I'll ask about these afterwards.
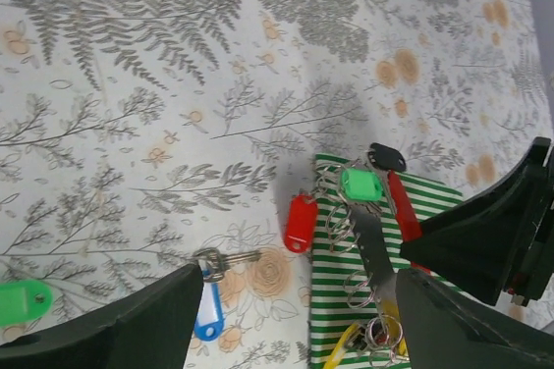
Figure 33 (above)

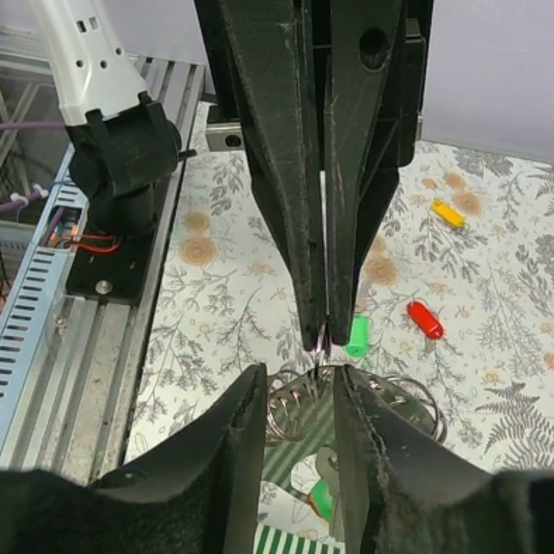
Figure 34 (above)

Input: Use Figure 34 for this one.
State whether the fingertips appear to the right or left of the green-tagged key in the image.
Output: Left.
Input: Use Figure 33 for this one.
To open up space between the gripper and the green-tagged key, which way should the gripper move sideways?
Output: Right.
